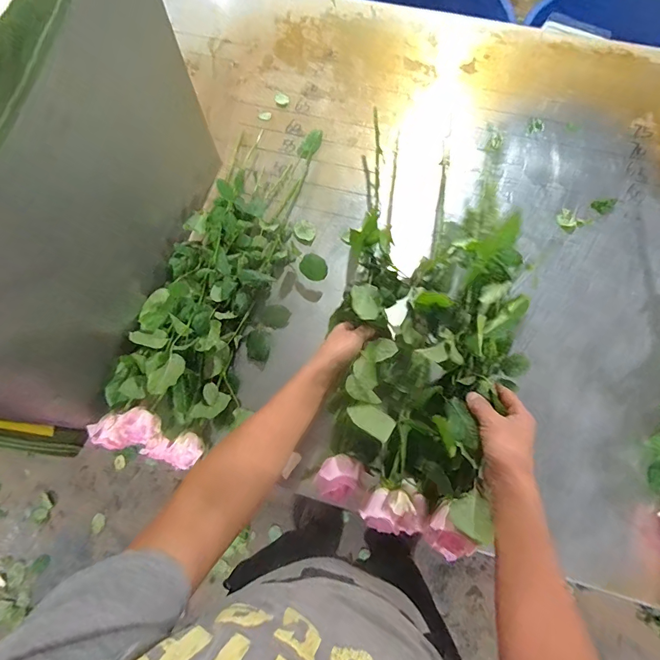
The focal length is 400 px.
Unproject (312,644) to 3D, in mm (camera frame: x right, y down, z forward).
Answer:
(-13, 228, 290)

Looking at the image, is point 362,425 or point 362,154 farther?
point 362,154

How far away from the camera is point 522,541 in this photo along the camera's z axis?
1.322ft

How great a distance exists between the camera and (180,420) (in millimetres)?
590

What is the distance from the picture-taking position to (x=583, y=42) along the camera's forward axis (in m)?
0.802

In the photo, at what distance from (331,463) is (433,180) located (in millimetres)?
525

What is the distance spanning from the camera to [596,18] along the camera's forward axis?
123.4cm

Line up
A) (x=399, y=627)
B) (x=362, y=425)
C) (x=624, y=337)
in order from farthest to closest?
(x=624, y=337) → (x=362, y=425) → (x=399, y=627)

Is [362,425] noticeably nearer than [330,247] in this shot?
Yes

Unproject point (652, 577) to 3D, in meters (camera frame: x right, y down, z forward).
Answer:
(0.408, 0.313, 0.509)

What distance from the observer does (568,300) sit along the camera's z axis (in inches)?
25.06

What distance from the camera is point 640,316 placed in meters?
0.634

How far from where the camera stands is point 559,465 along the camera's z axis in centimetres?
56.4

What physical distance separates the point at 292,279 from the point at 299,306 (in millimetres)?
55

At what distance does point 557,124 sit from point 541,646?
790 mm

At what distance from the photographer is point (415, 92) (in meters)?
0.777

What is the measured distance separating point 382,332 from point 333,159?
0.350 meters

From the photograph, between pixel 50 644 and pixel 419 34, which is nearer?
pixel 50 644

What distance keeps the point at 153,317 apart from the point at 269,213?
0.257m

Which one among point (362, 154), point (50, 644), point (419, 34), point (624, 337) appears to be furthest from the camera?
point (419, 34)

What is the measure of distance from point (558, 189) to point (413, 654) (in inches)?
28.03

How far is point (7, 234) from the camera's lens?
0.354 m

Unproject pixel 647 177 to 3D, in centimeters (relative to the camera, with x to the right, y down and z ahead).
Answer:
(55.6, -26.6, 70.4)
